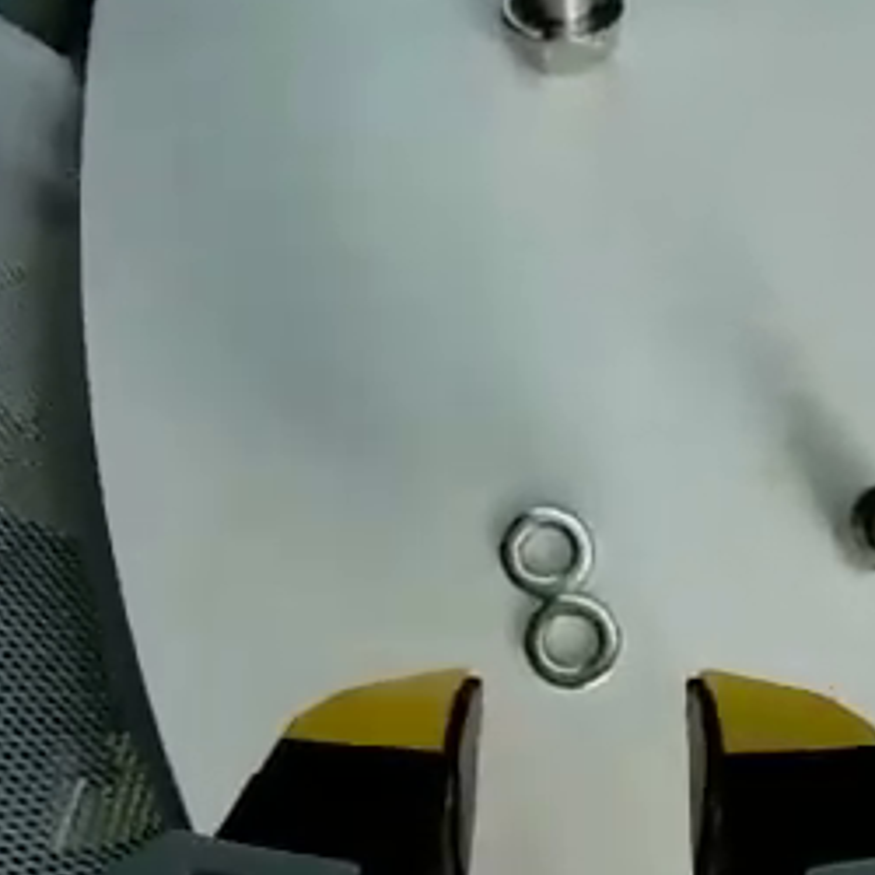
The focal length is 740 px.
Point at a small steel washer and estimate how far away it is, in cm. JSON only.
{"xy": [568, 607], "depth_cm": 14.6}
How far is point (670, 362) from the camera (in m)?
0.169
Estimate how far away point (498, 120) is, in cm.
20.5
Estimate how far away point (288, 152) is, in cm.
20.8
